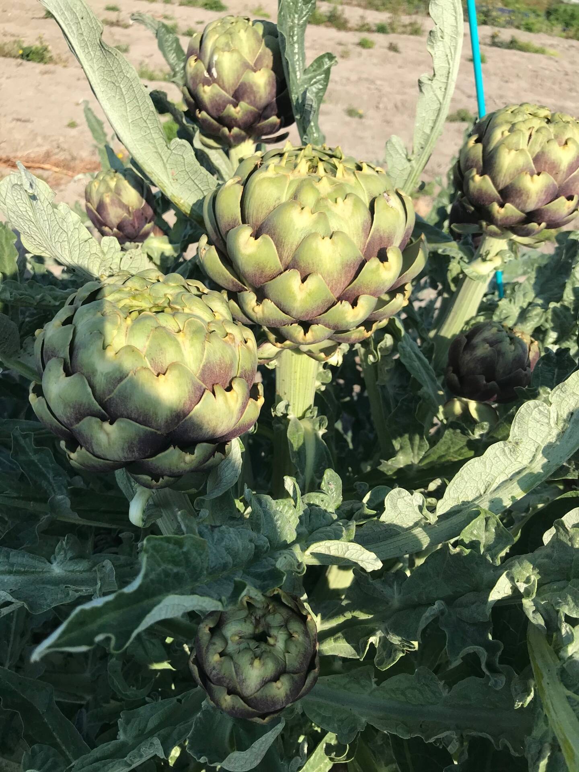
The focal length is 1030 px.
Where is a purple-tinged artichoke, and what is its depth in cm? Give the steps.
Pixel: (146, 378)
Endpoints: (37, 362), (261, 395)
Size in the image = sqrt((261 - 37)^2 + (395 - 362)^2) = 226 px
Actual size: about 10.5 cm
Distance from the camera = focal length * actual size / size in the image = 1030 * 10.5 / 226 = 47.9 cm
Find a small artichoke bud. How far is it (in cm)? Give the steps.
Pixel: (256, 656)
Endpoints: (208, 695), (309, 613)
Size in the image = sqrt((309 - 208)^2 + (695 - 613)^2) = 130 px
Actual size: about 6.3 cm
Distance from the camera = focal length * actual size / size in the image = 1030 * 6.3 / 130 = 49.9 cm
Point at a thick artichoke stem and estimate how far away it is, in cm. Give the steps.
Pixel: (298, 401)
Endpoints: (281, 495), (299, 352)
Size in the image = sqrt((299 - 281)^2 + (495 - 352)^2) = 144 px
Actual size: about 8.6 cm
Distance from the camera = focal length * actual size / size in the image = 1030 * 8.6 / 144 = 61.5 cm
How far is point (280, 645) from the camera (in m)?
0.505
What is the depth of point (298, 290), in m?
0.505
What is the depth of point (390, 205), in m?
0.521
